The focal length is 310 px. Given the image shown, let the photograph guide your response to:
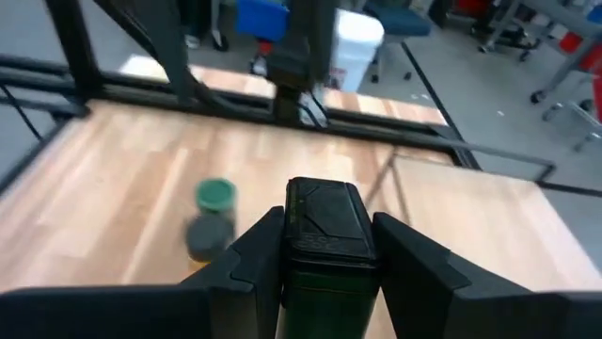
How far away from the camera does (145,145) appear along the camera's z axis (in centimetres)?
51.2

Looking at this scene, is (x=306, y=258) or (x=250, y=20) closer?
(x=306, y=258)

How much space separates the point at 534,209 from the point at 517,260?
96mm

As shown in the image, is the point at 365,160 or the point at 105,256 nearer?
the point at 105,256

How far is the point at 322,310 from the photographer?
0.09 m

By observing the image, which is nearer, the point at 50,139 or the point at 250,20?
the point at 50,139

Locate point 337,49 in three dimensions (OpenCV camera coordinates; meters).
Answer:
(0.182, -0.635, 1.575)

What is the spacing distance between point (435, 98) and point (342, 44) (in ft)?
4.57

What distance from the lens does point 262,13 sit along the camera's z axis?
178.9 cm

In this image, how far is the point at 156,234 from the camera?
0.40m

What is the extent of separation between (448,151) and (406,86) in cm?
219.6

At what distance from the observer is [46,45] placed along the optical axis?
2048 mm

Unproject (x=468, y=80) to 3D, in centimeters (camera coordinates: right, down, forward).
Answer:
(164.3, -90.0, 297.9)

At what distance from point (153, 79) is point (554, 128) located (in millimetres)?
3186

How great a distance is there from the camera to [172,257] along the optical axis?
384 mm

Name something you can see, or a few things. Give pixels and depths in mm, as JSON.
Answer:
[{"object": "dark square tin", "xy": [324, 226], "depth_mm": 96}]

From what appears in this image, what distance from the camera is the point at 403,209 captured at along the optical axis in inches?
12.69

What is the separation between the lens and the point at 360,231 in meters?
0.10
